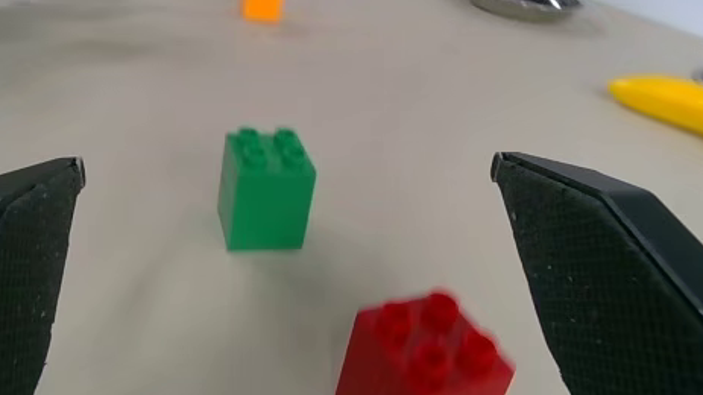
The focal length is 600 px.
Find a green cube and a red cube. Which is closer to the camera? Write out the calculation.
Green cube: pixel (266, 187), depth ≈ 23.5 cm
Red cube: pixel (424, 379), depth ≈ 15.0 cm
Depths: 15.0 < 23.5
Closer to the camera: red cube
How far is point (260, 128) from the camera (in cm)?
34.1
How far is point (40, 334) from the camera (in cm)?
8.2
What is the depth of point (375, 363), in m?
0.164
